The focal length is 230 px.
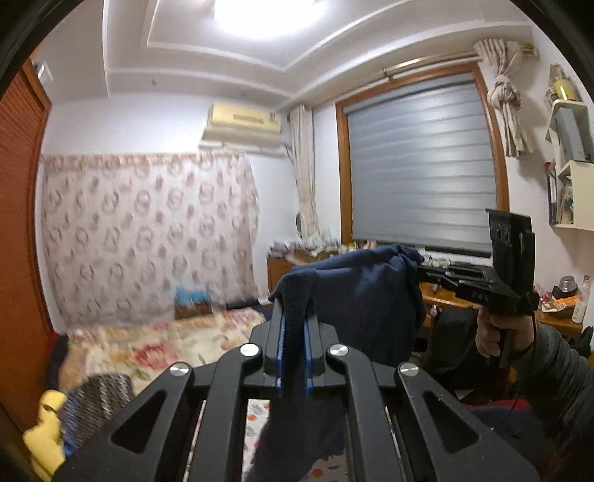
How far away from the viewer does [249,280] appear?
2369 millimetres

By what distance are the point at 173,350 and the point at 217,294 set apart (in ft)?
3.791

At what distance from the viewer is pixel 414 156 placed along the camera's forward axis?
5.193 feet

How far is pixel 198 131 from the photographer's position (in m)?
1.893

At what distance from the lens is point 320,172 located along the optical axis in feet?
7.590

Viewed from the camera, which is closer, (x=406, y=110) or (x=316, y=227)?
(x=406, y=110)

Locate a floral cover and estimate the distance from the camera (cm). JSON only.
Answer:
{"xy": [167, 341], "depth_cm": 109.8}

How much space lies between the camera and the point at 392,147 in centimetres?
172.7

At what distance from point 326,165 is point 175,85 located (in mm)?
1768

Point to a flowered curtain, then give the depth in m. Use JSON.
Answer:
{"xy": [149, 237], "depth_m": 1.745}

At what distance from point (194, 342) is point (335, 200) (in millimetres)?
1761

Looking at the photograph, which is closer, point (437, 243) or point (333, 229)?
point (437, 243)

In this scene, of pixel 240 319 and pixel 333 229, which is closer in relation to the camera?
pixel 240 319

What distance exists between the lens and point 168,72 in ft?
4.350

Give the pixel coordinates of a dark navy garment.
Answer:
(364, 297)

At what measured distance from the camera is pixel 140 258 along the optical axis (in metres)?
1.705

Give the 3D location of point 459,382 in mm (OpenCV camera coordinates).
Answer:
(648, 541, 605)

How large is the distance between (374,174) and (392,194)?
0.270m

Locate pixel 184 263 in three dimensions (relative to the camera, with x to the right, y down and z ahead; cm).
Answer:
(-104.6, 16.2, 197.3)

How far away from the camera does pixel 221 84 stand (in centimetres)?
173.4
